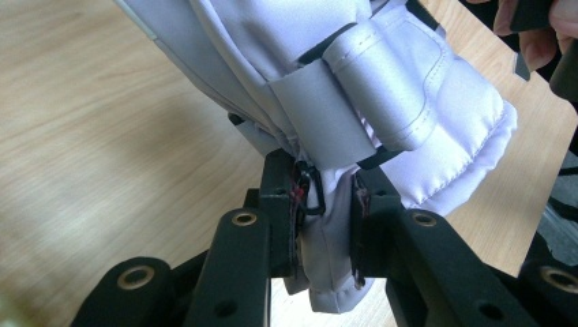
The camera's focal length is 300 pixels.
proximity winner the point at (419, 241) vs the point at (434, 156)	the point at (419, 241)
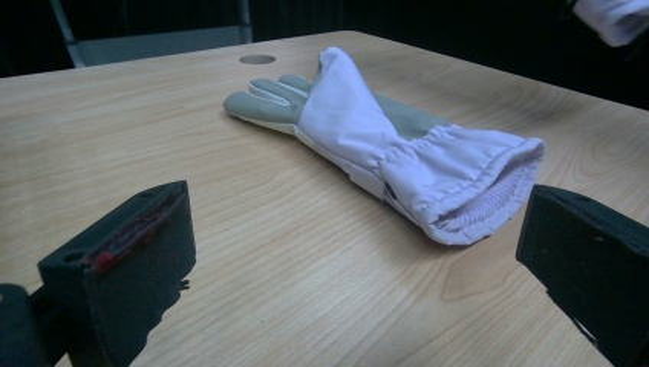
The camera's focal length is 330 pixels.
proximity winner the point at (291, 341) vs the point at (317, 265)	the point at (291, 341)
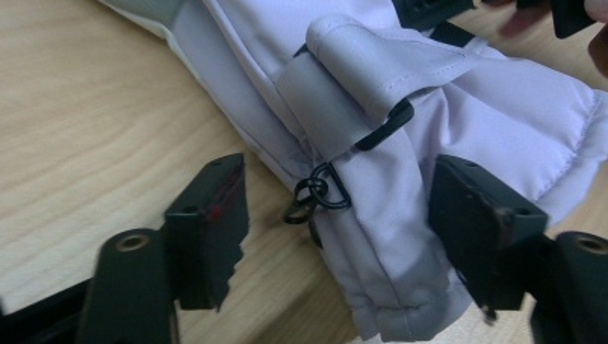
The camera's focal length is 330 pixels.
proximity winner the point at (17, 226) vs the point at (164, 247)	the point at (164, 247)
